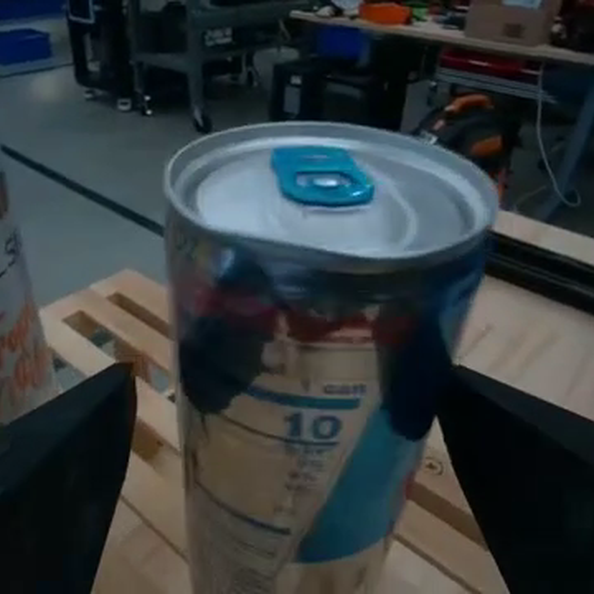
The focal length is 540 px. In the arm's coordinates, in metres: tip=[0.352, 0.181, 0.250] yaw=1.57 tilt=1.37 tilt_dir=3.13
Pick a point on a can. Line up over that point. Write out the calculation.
Can: at (330, 215)
Spot straight below the gripper: (300, 395)
Error right in the picture ≈ -0.001 m
Error up in the picture ≈ -0.014 m (measured in the arm's xy plane; from this camera angle, the point appears above the landing spot)
Picture right, in the arm's axes = (cos(yaw), sin(yaw)) = (cos(1.57), sin(1.57)) = (0.001, 1.000)
Picture up, in the arm's axes = (-sin(yaw), cos(yaw)) = (-1.000, 0.001)
Move = error right × picture right + error up × picture up = -0.001 × (0.001, 1.000) + (-0.014) × (-1.000, 0.001) = (0.014, -0.001) m
Goal = tip + move = (0.352, 0.181) + (0.014, -0.001) = (0.366, 0.180) m
Distance to move = √(0.014² + (-0.001)²) = 0.014 m
Lined up already (within 0.02 m)? 0.014 < 0.02, so yes
